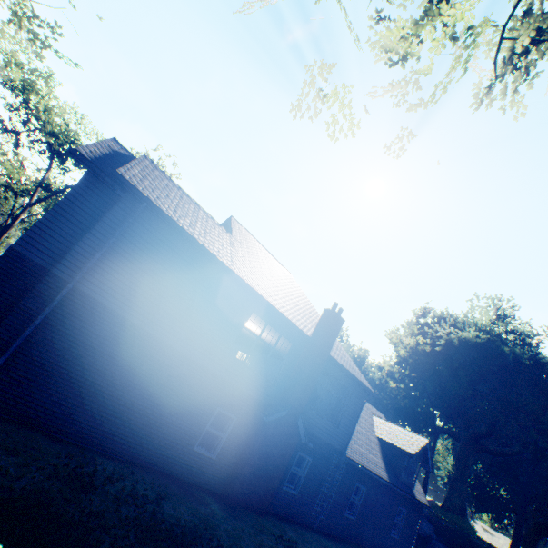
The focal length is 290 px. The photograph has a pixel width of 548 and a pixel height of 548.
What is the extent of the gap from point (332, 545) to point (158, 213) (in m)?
15.5

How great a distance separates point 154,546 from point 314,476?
948 cm

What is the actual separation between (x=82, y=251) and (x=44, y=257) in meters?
1.05

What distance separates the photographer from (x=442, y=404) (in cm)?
4201

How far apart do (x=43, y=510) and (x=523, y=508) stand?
39737 mm

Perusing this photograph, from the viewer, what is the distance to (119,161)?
33.8 ft

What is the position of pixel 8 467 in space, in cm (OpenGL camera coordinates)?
(-539, -393, -588)

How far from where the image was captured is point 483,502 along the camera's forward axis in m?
49.0

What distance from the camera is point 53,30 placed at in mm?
4609

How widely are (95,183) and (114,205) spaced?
1057mm

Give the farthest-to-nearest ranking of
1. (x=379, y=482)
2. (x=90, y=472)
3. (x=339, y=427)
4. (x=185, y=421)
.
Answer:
(x=379, y=482) > (x=339, y=427) > (x=185, y=421) > (x=90, y=472)

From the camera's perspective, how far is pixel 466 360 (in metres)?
39.1

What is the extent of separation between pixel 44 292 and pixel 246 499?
10.0 meters

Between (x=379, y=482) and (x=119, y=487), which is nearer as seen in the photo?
(x=119, y=487)

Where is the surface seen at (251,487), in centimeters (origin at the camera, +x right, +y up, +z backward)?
(-87, -812, -1108)

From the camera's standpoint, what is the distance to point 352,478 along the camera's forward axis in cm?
1539

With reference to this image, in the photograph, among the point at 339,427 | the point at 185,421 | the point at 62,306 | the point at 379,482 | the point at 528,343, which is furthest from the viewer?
the point at 528,343

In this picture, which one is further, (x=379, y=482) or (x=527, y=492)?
(x=527, y=492)

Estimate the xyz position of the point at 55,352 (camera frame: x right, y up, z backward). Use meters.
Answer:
(-6.13, -2.20, -8.12)

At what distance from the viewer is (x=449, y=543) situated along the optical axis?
26.1 metres

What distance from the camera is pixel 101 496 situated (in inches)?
263

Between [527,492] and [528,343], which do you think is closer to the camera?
[527,492]

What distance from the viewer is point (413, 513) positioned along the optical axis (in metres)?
18.8
